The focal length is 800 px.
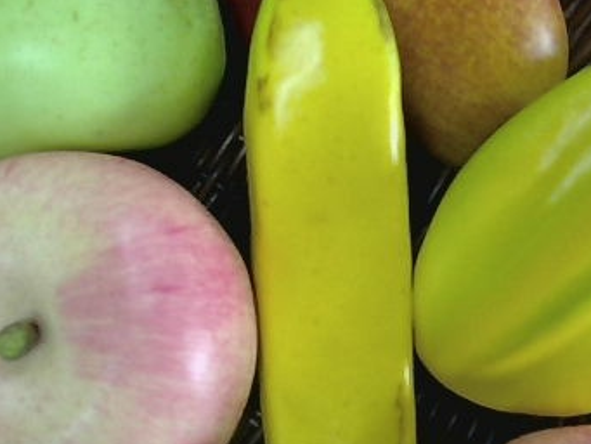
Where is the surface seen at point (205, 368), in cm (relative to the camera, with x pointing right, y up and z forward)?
(-1.8, -2.9, 15.7)

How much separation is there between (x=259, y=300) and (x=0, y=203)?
0.058m

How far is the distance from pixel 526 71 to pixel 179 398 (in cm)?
11.1

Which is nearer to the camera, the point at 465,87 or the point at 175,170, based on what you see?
the point at 465,87

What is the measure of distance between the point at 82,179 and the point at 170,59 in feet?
0.113

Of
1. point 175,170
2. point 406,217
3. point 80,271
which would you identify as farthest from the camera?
point 175,170

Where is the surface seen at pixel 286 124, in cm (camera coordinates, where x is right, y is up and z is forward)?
(-0.2, 2.1, 16.9)

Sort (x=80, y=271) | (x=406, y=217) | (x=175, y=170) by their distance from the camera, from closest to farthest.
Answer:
(x=80, y=271)
(x=406, y=217)
(x=175, y=170)

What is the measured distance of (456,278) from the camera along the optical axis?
17.7 centimetres

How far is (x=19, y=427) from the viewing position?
0.151m

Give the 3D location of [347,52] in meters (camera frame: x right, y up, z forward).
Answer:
(0.011, 0.035, 0.168)

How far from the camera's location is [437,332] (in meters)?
0.178

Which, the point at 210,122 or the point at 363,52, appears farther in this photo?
the point at 210,122

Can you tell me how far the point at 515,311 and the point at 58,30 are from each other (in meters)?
0.113

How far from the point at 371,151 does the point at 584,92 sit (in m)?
0.052

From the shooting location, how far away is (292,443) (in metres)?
0.172

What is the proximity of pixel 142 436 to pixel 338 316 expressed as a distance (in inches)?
1.89

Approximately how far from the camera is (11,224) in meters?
0.160

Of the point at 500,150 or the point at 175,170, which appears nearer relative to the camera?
the point at 500,150

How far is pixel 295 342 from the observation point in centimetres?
17.1

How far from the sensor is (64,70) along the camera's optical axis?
0.169 meters

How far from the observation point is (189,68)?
18.2 cm

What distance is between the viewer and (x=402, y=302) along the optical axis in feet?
0.574
